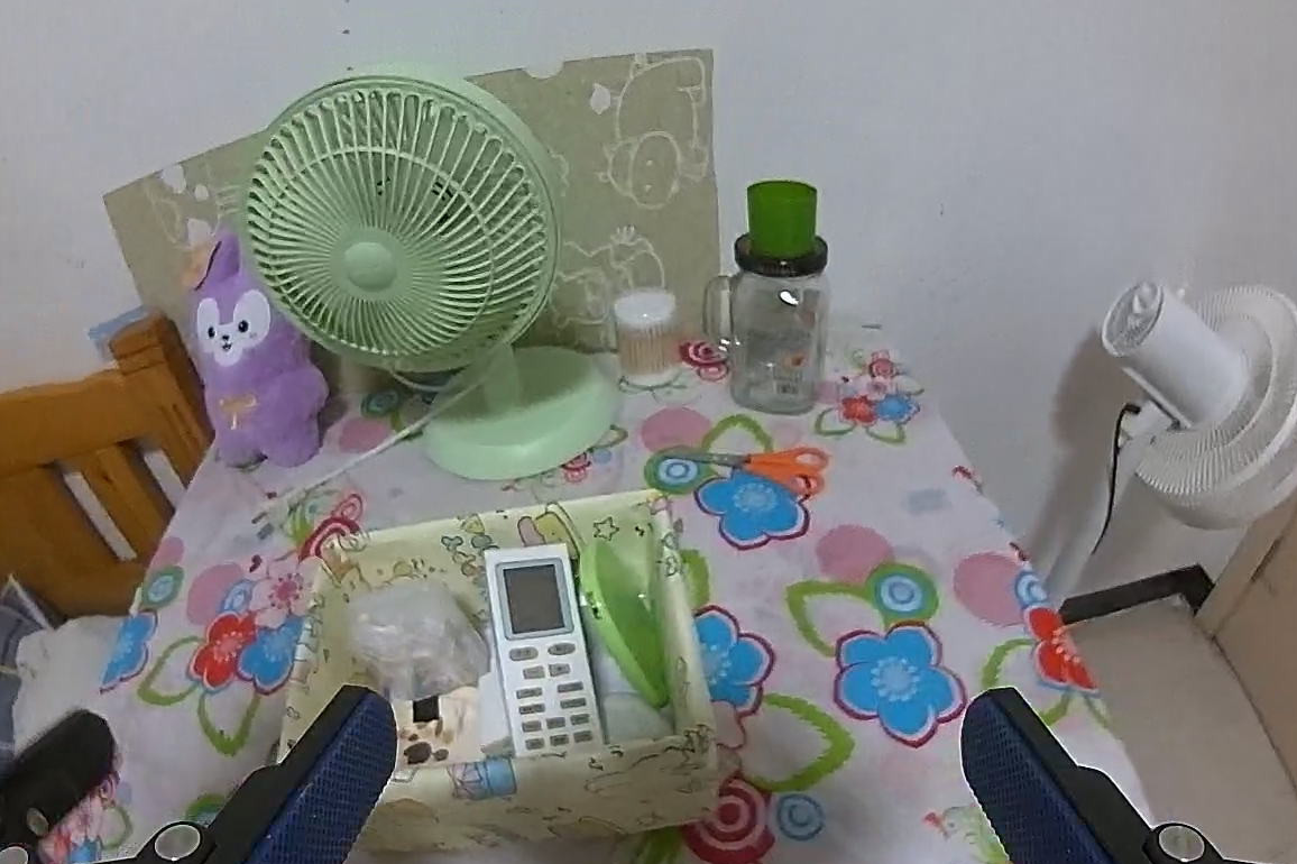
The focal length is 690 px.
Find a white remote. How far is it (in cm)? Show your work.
Position in the image: (542, 653)
Edges: (495, 656), (585, 639)
Apparent span = √((585 - 495)² + (656 - 639)²) = 92 px
Actual span ≈ 4.5 cm
Distance from the camera = focal length × actual span / apparent span = 690 × 4.5 / 92 = 33.8 cm
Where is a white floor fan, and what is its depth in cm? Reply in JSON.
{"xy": [1233, 425], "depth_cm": 54.3}
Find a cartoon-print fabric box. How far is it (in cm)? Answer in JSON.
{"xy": [610, 790], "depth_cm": 27.6}
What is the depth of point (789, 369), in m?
0.536
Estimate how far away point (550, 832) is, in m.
0.306
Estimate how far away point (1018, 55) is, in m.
0.500
